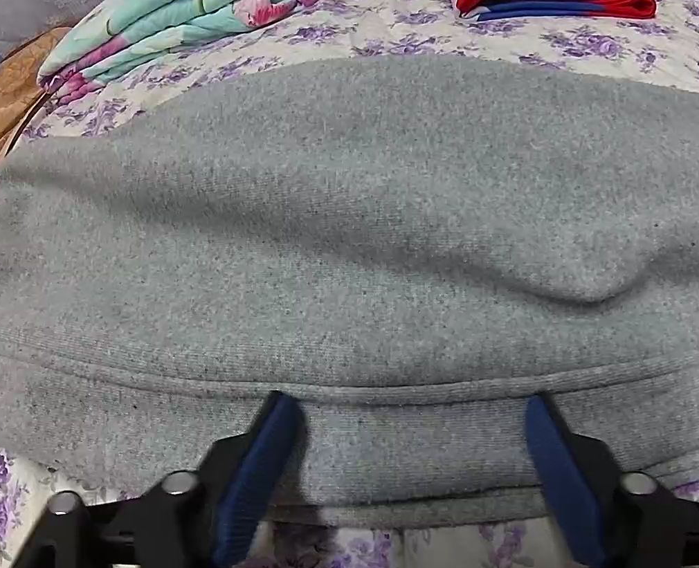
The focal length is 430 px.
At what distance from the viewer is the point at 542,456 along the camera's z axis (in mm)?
90

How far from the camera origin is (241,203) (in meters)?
0.147

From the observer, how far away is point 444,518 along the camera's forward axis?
106mm

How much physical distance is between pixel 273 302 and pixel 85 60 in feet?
1.904

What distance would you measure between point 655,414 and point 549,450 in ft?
0.132

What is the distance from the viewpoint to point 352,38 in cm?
32.9

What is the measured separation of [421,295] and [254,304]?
0.180 feet

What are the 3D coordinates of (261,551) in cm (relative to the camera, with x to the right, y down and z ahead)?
(-2.9, 7.9, 10.8)

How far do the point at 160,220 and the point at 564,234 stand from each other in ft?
0.497

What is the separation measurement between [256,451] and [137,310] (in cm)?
8.3

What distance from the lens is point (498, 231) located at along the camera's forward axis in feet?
0.419

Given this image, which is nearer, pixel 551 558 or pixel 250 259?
pixel 551 558

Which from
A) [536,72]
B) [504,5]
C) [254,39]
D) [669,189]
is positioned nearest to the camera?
[669,189]

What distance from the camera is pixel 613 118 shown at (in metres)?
0.150

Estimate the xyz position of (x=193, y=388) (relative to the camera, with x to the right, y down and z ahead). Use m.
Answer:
(-0.049, 0.032, 0.124)

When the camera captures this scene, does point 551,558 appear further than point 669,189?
No

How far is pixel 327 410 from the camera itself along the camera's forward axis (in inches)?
4.70

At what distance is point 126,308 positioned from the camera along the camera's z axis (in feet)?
0.471

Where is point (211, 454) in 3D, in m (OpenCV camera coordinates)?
(-0.032, 0.037, 0.087)

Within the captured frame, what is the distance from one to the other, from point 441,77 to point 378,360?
13.2 cm

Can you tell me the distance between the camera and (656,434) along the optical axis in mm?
93

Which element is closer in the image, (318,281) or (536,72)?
(318,281)

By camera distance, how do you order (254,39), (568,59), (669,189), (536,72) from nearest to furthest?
(669,189), (536,72), (568,59), (254,39)
